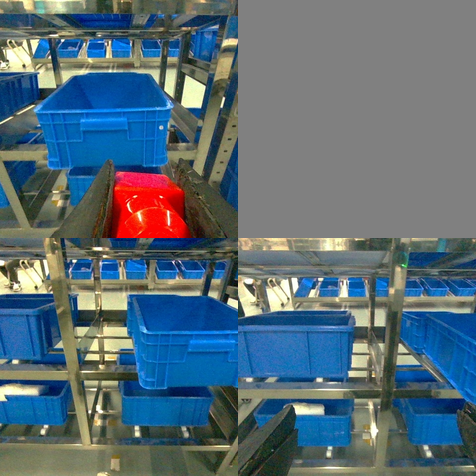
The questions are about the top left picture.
3D distance between the red block @ (147, 206) and the royal-blue ribbed crate @ (105, 119): 38 cm
camera range to the red block @ (147, 206): 7 cm
the steel shelf @ (214, 99) z distance from camera: 52 cm
distance between the point at (143, 176) and the steel shelf @ (214, 99): 50 cm
the point at (139, 229)-the royal-blue ribbed crate @ (105, 119) closer to camera: The point at (139, 229)
